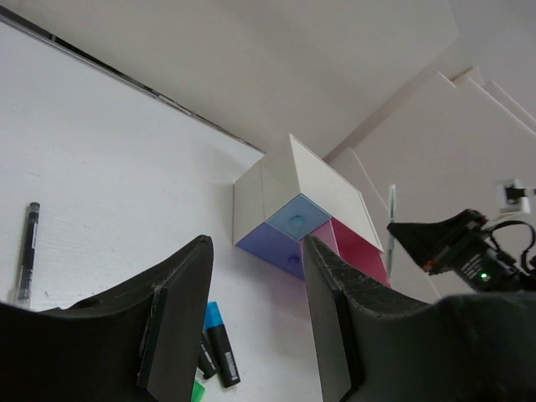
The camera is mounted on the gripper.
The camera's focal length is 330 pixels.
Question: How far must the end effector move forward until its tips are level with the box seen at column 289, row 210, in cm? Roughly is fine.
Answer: about 23 centimeters

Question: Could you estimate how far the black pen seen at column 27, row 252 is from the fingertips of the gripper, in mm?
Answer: about 283 millimeters

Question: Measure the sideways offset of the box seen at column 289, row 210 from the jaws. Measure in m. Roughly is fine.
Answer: right 0.04 meters

